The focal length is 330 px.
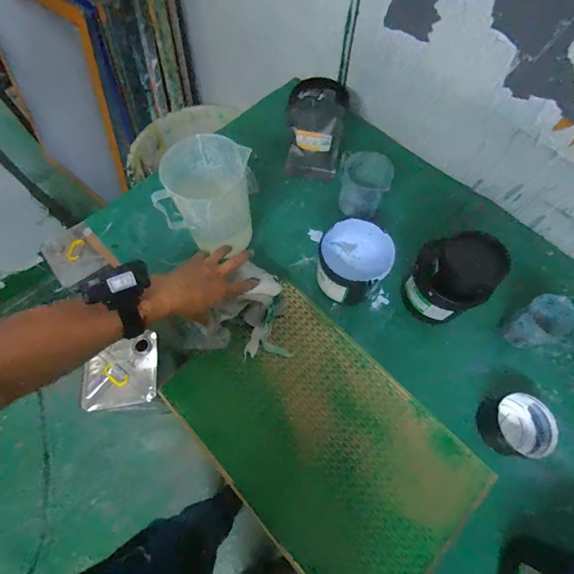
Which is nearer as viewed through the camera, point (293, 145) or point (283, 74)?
point (293, 145)

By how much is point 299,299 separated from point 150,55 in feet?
3.681

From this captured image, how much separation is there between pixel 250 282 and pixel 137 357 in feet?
2.401

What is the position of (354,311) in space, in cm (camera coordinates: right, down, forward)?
(13.1, 4.8, 64.0)

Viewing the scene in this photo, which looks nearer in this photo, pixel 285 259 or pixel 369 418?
pixel 369 418

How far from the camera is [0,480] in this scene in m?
1.159

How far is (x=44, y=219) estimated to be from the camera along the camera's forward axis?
1.447 meters

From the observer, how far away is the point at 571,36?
18.80 inches

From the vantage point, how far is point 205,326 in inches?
23.25

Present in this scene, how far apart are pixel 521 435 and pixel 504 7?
676 mm

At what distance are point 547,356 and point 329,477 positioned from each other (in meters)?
0.439

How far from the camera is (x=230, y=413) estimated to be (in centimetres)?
56.8

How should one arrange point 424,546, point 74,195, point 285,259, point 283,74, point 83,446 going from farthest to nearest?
point 74,195 > point 83,446 > point 283,74 > point 285,259 > point 424,546

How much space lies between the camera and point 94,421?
129.6 centimetres

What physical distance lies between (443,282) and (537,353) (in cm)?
24.5

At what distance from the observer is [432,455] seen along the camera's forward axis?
1.731ft

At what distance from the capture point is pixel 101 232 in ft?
2.308

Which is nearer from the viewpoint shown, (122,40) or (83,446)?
(122,40)

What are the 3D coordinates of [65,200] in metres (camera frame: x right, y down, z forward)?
(-1.288, -0.503, 1.924)

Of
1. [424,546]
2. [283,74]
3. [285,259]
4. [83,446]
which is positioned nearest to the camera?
[424,546]

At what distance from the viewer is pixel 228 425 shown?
0.561 m

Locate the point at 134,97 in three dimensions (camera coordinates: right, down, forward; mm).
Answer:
(-579, -718, 1257)

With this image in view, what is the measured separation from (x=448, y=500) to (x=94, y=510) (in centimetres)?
125.1
